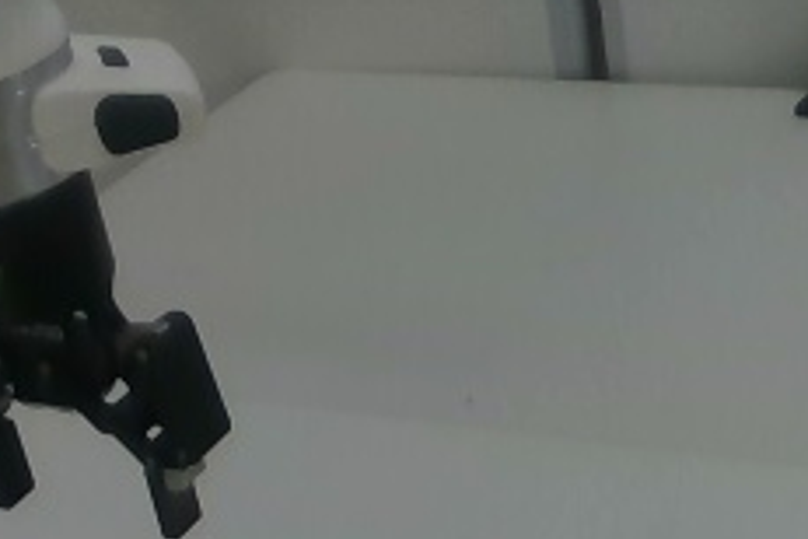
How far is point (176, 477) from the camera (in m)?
0.901
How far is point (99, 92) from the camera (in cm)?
81.7
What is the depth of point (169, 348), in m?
0.863
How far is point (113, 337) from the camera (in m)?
0.870
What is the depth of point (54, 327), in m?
0.872
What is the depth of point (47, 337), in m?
0.878
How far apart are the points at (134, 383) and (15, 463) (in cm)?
9.1
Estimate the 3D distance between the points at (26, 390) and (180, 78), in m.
0.157
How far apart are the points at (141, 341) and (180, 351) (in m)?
0.020
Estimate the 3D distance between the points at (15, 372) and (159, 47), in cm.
15.1
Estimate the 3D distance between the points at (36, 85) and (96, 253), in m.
0.081
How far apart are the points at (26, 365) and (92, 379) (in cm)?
3.3
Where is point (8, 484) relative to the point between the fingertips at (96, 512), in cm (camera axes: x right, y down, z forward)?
-4.2, -1.3, 1.0
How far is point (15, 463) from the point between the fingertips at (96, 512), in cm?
4.7
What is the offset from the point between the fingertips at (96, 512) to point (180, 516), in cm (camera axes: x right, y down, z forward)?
4.3, 0.2, -3.3
